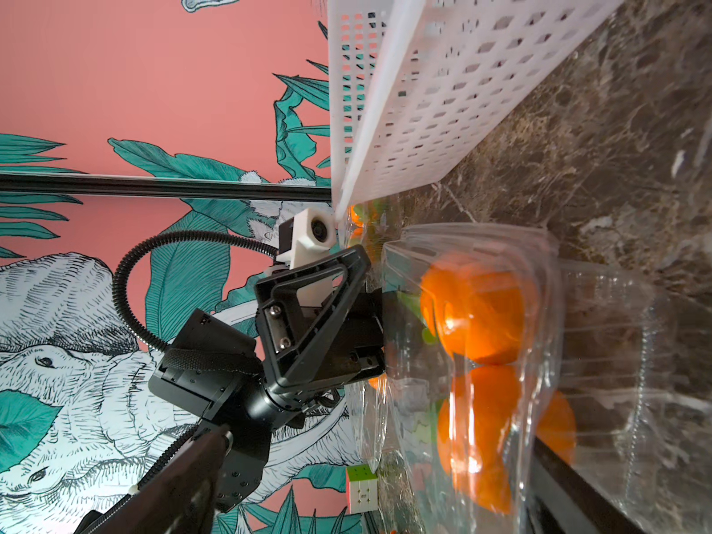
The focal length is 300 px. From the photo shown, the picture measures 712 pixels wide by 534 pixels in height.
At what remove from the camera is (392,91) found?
4.45 inches

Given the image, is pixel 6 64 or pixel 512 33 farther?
pixel 6 64

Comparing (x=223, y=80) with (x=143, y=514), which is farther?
(x=223, y=80)

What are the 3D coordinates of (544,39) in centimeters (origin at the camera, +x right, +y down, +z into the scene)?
(7.9, -8.9, 12.6)

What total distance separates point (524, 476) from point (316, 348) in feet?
0.36

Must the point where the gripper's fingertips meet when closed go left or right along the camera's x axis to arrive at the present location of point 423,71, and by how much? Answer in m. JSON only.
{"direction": "right", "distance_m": 0.024}

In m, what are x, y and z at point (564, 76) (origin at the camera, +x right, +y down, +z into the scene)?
(0.111, -0.094, 0.158)

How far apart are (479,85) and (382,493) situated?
0.61 metres

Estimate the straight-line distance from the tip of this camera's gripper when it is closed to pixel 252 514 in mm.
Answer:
832

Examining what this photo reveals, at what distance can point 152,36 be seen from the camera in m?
0.44

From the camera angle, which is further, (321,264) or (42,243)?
(42,243)

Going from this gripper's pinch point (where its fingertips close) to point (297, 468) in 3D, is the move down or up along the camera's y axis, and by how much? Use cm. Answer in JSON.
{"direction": "down", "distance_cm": 41.9}

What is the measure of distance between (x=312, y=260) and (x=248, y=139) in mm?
506

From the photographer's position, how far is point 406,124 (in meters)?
0.16

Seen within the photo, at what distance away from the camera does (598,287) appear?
5.44 inches

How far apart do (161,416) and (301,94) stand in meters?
0.74

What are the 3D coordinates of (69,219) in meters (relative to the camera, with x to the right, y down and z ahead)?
(-0.716, -0.110, 0.772)

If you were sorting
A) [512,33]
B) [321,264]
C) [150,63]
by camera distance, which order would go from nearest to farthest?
[512,33]
[321,264]
[150,63]

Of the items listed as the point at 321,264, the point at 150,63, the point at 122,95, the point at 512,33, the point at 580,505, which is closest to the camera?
the point at 580,505

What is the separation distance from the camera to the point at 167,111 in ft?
1.88

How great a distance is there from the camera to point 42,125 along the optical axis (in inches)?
23.94

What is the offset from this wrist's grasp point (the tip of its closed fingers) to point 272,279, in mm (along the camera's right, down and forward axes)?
(-54, -45, 90)

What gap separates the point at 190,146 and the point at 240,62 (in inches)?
10.77

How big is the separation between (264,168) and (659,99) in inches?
29.53

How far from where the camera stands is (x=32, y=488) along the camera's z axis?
659 mm

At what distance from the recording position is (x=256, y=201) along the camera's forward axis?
85.3 cm

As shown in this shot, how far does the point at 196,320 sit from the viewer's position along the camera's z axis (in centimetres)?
25.1
